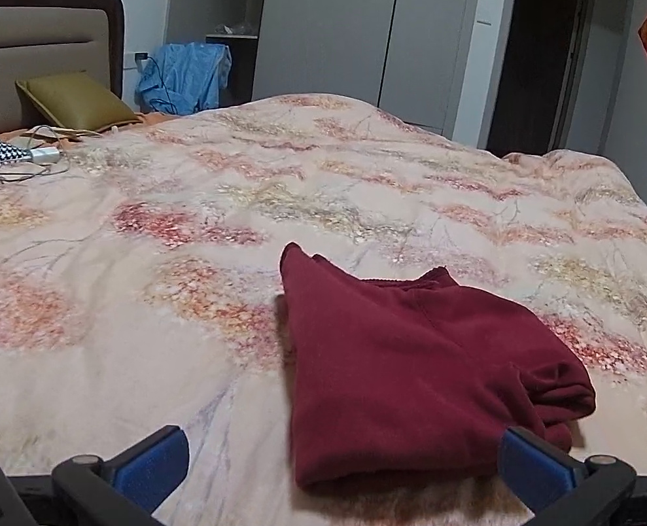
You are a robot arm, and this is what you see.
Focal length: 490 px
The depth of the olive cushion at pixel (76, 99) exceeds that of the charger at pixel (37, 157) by 28 in.
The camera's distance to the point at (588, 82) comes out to 142 in.
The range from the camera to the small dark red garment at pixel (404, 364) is 14 in.
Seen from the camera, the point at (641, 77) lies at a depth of 89 in.
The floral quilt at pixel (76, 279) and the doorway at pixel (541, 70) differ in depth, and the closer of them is the floral quilt.
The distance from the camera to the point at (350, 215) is 31 in.
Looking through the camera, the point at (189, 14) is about 112 in away.
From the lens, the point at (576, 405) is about 14 in away.
